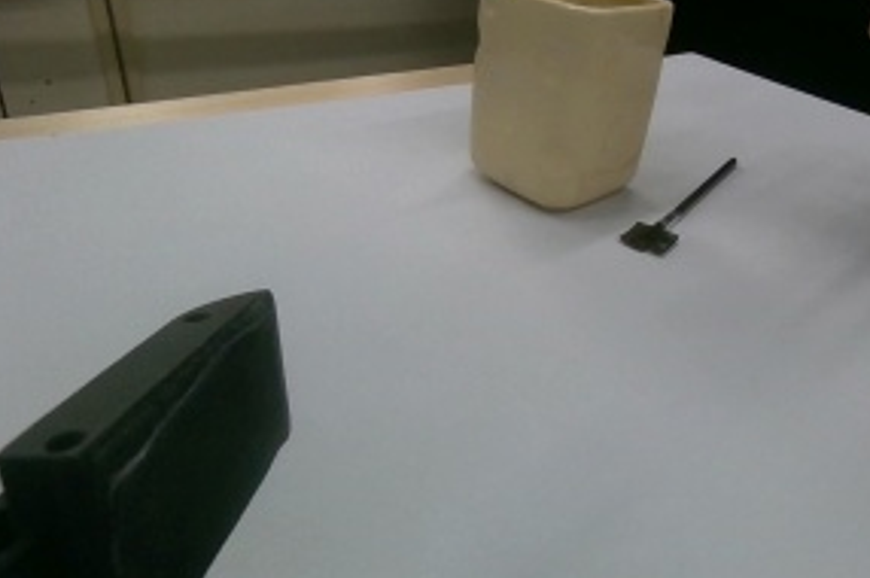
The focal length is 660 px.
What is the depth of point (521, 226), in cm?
35.2
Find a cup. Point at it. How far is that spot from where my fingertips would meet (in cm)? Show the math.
Where the fingertips would meet: pixel (586, 315), depth: about 11.4 cm
Cup: pixel (570, 28), depth: about 31.1 cm
Ahead = object depth - fingertip depth = 31.1 - 11.4 = 19.7 cm
Right of the fingertips: about 0.9 cm
Down from the fingertips: about -12.2 cm
Total distance = sqrt(ahead^2 + right^2 + down^2) = sqrt(19.7^2 + 0.9^2 + (-12.2)^2) = 23.2 cm
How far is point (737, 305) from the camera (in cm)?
31.3
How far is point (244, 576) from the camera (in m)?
0.173
